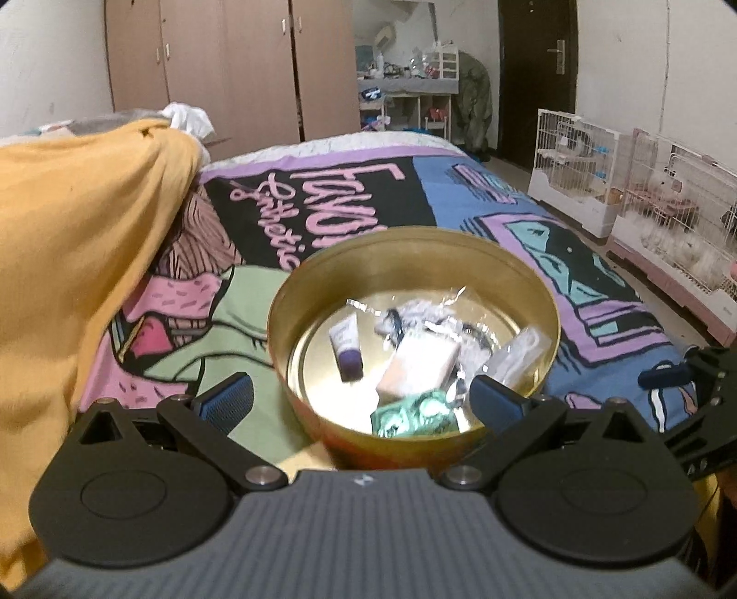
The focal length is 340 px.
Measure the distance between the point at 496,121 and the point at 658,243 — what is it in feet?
6.558

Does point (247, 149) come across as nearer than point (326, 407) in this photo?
No

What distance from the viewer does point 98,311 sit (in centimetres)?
36.9

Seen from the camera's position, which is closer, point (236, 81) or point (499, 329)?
point (499, 329)

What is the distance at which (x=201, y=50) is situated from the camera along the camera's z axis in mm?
1481

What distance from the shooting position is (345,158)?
823mm

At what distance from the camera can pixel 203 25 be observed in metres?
1.391

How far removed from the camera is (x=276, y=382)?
34.2 centimetres

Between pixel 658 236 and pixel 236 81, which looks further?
pixel 236 81

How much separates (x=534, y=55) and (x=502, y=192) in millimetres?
2230

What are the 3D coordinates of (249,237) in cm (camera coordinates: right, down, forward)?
(-19.6, -10.1, 56.0)

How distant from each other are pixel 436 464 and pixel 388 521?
0.679 feet

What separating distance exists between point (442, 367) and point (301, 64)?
2.074 m

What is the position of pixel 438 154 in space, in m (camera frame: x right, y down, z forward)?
(0.191, -0.367, 0.830)

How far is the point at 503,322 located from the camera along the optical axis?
1.232ft

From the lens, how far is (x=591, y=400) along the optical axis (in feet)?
0.940

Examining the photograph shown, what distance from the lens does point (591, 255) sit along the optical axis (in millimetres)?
485

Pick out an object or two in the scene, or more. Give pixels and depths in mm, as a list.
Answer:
- green wrapper (412, 412): 271 mm
- wardrobe (221, 65): 1575 mm
- yellow blanket (78, 238): 329 mm
- cluttered shelf (410, 86): 2173 mm
- round gold tin (321, 272): 385 mm
- beige packet (417, 369): 301 mm
